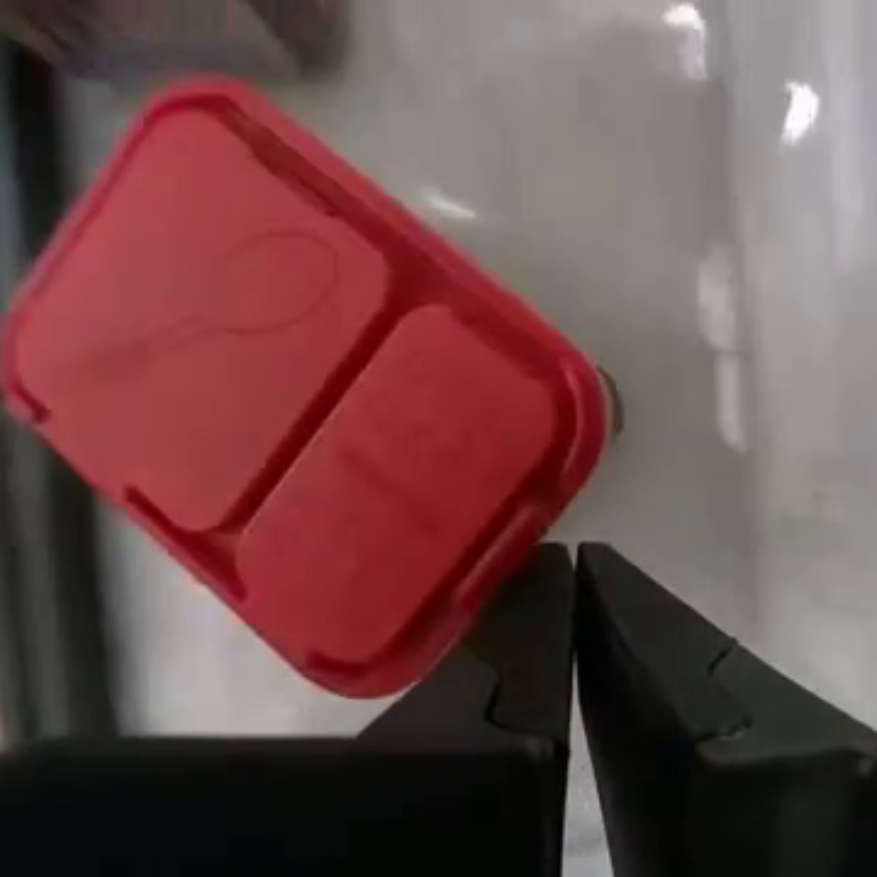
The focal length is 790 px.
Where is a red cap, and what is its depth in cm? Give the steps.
Location: (512, 527)
Edge pixels: (70, 214), (513, 569)
Span in the image = sqrt((513 - 70)**2 + (569 - 214)**2) = 568 px
True span ~ 6.6 cm
Depth = focal length * true span / span in the image = 790 * 6.6 / 568 = 9.2 cm
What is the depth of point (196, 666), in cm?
18.6
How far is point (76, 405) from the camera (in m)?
0.090
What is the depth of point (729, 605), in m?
0.164
